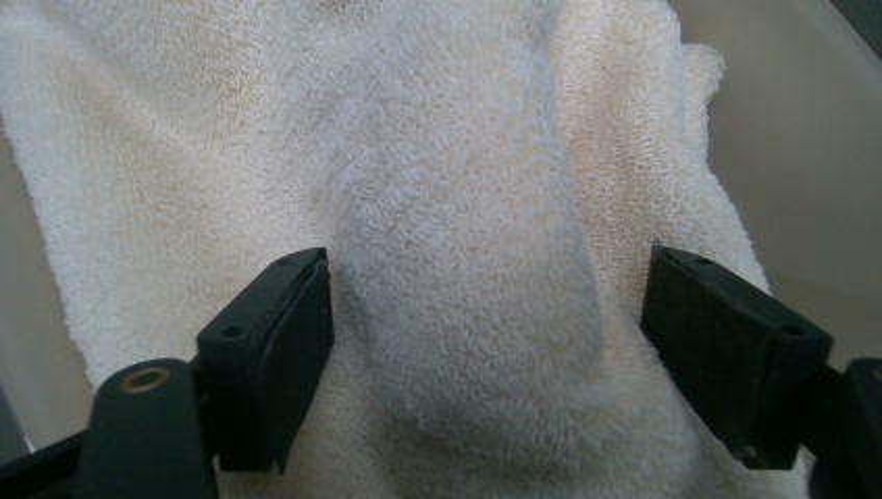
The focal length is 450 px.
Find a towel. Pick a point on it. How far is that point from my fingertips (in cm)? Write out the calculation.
Where the fingertips would meet: pixel (479, 279), depth ≈ 11.4 cm
Towel: pixel (460, 140), depth ≈ 7.5 cm
Ahead = object depth − fingertip depth = 7.5 − 11.4 = -3.9 cm
Right of the fingertips ≈ -0.6 cm
Down from the fingertips ≈ -2.6 cm
Total distance = √(ahead² + right² + down²) = √((-3.9)² + (-0.6)² + (-2.6)²) = 4.7 cm
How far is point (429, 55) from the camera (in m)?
0.080
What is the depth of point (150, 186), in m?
0.097
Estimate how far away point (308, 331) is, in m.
0.076
